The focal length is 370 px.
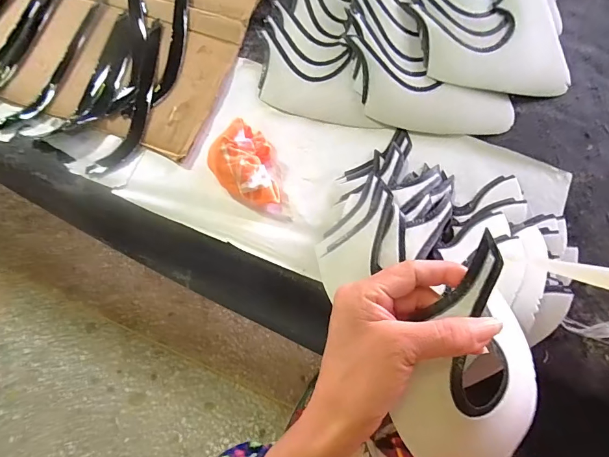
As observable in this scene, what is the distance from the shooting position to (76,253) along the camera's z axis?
1.231 meters

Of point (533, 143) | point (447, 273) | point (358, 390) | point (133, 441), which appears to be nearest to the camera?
point (358, 390)

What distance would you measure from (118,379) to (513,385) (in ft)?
3.745

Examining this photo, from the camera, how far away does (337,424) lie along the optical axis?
20.4 centimetres

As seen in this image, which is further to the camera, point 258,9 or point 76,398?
point 76,398

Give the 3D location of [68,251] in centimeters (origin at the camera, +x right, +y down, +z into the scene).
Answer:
(-78.4, 7.7, 123.2)

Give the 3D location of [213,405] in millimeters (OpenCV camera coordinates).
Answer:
(-263, 511, 1071)

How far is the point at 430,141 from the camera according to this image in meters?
0.412

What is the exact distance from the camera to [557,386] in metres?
0.365

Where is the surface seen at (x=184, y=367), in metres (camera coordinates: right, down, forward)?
(-0.361, 0.417, 1.111)

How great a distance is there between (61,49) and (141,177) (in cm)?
20.8

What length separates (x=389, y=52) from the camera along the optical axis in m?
0.431

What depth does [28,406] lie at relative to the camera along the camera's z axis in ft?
3.626

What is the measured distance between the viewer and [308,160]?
41.2cm

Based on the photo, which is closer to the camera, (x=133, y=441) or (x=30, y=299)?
(x=133, y=441)

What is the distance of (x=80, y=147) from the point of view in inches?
16.96

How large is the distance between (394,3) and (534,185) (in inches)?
10.67

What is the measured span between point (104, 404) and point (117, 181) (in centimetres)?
96.8

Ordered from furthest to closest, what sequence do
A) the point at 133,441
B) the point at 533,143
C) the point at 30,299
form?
1. the point at 30,299
2. the point at 133,441
3. the point at 533,143

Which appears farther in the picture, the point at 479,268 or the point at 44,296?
the point at 44,296

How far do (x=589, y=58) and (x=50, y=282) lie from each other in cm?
145.9

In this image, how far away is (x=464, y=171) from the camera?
0.400 metres

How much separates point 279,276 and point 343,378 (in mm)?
195
